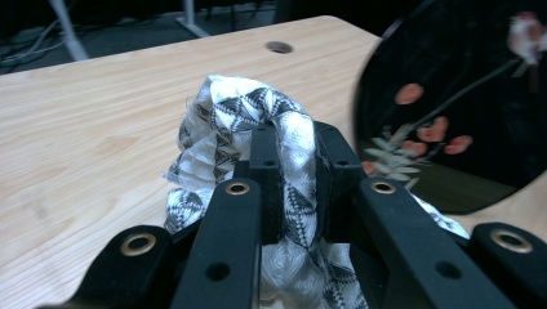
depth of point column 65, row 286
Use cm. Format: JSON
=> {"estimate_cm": 18.1}
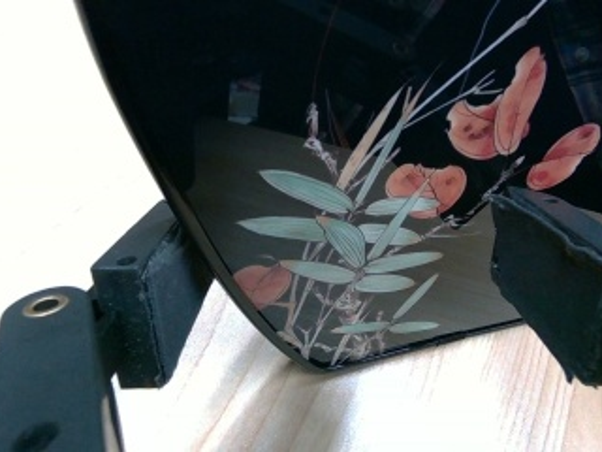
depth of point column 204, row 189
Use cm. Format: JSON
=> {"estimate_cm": 6.1}
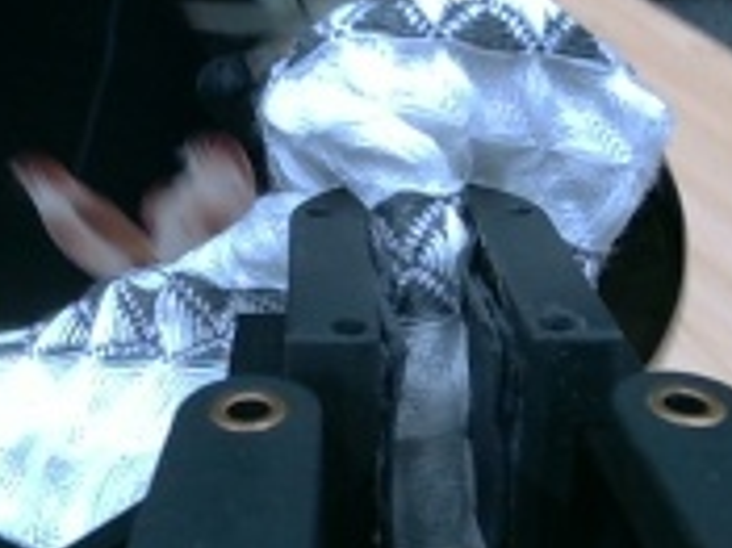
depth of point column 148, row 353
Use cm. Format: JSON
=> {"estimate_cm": 9.9}
